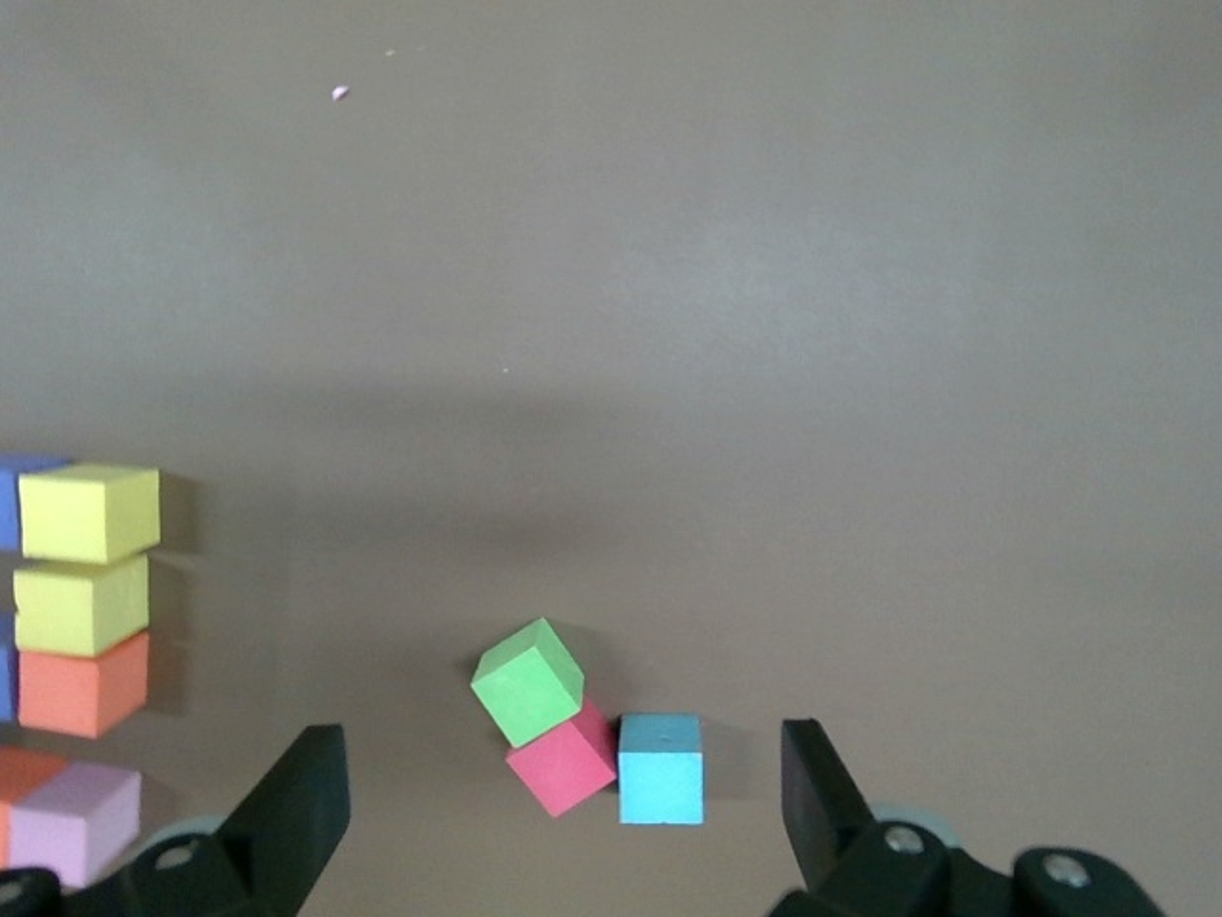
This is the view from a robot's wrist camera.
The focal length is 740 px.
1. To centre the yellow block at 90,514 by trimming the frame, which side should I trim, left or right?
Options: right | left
right
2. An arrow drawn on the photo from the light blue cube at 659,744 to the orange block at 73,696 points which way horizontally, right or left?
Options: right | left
left
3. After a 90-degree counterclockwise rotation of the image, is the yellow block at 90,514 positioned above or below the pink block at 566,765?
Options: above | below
below
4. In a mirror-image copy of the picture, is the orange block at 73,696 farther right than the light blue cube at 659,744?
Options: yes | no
yes
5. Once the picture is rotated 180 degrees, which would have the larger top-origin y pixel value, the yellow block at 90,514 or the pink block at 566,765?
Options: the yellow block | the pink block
the yellow block
